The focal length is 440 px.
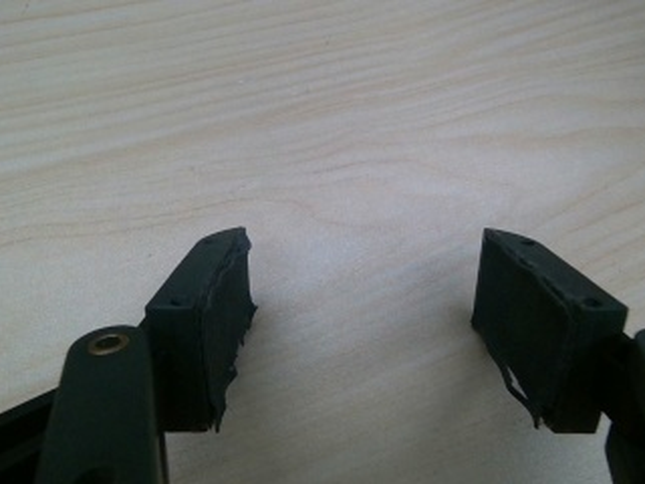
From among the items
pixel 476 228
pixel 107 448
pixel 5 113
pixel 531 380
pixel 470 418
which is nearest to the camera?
pixel 107 448

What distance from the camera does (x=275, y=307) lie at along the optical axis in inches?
4.38

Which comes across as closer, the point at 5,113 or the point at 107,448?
the point at 107,448

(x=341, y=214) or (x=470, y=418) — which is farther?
(x=341, y=214)

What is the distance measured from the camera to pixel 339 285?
11.4cm

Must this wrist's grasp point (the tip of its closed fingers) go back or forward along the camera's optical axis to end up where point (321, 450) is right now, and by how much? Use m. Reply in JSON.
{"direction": "back", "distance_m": 0.019}

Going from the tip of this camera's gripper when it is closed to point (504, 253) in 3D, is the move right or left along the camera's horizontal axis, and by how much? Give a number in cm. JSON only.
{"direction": "right", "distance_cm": 2.3}

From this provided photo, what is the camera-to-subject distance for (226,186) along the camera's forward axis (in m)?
0.130

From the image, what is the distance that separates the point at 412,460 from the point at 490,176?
0.272 ft

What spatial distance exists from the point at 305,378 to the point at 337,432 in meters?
0.014

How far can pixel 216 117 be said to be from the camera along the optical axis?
0.144 m

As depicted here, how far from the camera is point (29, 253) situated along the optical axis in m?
0.120

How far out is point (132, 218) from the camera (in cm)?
12.5

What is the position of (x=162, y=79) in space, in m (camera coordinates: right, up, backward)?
(-0.056, 0.057, -0.154)

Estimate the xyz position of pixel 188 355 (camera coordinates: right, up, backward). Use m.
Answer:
(-0.021, -0.018, -0.069)

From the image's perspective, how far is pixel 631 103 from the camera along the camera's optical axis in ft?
0.478

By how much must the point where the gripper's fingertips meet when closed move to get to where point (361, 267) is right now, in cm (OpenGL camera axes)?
(-0.1, 0.1, -0.3)

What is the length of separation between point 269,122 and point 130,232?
55mm

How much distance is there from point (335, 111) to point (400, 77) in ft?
0.092

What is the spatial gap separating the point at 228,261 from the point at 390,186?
0.062m

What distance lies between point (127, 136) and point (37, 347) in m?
0.069

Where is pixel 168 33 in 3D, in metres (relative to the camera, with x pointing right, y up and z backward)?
(-0.059, 0.080, -0.167)

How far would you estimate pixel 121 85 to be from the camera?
15.3 centimetres

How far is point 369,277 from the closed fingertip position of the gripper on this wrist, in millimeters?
3

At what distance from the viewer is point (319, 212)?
0.411 ft

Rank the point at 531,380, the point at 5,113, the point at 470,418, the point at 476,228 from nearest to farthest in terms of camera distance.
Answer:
the point at 531,380 < the point at 470,418 < the point at 476,228 < the point at 5,113

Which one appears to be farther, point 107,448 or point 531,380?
point 531,380
